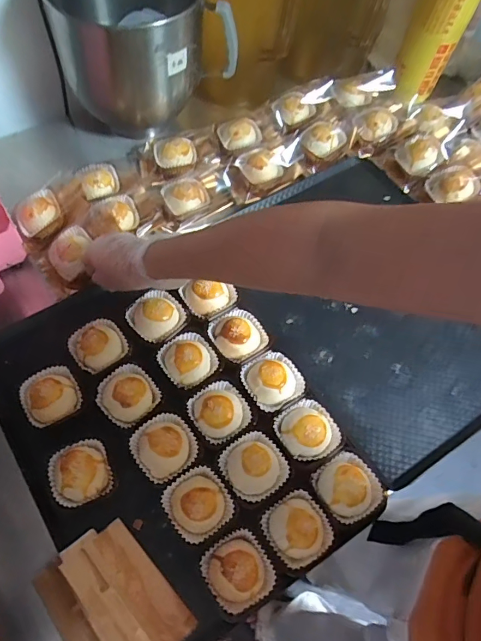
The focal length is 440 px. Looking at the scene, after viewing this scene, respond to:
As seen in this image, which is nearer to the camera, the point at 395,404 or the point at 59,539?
the point at 59,539

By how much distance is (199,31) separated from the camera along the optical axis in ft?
2.28

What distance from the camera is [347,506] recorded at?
484 mm

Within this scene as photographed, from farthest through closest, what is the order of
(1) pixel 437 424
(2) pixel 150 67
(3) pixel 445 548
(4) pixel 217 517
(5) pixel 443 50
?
(5) pixel 443 50, (2) pixel 150 67, (1) pixel 437 424, (4) pixel 217 517, (3) pixel 445 548

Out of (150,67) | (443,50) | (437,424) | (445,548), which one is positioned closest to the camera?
(445,548)

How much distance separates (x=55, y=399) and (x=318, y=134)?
0.60 meters

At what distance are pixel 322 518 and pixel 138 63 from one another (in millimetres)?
671

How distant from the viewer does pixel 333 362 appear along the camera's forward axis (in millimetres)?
609

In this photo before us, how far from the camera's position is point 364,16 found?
0.88 metres

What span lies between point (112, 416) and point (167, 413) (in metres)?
0.07

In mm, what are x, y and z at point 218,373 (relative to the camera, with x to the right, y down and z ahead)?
(-29, 69, 553)

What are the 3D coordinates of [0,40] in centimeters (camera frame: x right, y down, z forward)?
(-40.7, -47.2, 73.6)

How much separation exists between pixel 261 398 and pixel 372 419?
0.15 meters

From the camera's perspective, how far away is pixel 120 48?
63.9cm

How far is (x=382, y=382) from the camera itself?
0.60 meters

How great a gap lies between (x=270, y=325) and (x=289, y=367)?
0.278 ft

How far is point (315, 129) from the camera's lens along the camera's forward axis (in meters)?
0.78

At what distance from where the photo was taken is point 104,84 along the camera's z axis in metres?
0.68

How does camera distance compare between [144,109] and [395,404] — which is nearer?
[395,404]

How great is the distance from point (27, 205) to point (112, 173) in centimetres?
14.2

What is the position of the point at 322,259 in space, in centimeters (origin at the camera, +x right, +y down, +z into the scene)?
(5.7, -4.3, 32.2)

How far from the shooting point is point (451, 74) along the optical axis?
0.95 meters

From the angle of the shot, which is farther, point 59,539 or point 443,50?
point 443,50
